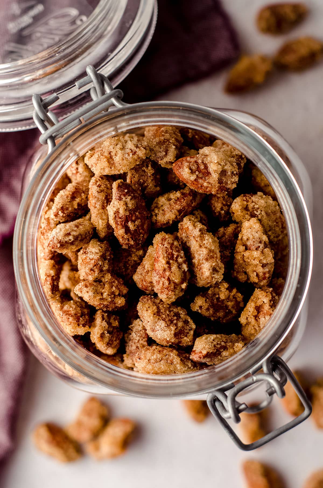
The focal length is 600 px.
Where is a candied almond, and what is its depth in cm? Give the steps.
Location: (201, 252)
Endpoints: (187, 216), (213, 284)
Apparent size = sqrt((213 - 187)^2 + (284 - 216)^2) = 73 px
Real size: about 2.3 cm
Distance from the camera = focal length * real size / apparent size = 600 * 2.3 / 73 = 18.9 cm
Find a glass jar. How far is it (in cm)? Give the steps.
Location: (209, 377)
Endpoints: (33, 350), (294, 155)
Apparent size = sqrt((294 - 33)^2 + (350 - 155)^2) = 326 px
Real size: about 11.0 cm
Distance from the camera = focal length * real size / apparent size = 600 * 11.0 / 326 = 20.2 cm
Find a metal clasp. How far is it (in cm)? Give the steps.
Location: (275, 385)
Endpoints: (217, 419), (297, 382)
Apparent size = sqrt((297 - 217)^2 + (419 - 382)^2) = 88 px
Real size: about 3.0 cm
Distance from the camera = focal length * real size / apparent size = 600 * 3.0 / 88 = 20.5 cm
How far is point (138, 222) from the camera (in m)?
0.195
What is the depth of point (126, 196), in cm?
19.6
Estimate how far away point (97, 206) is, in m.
0.203
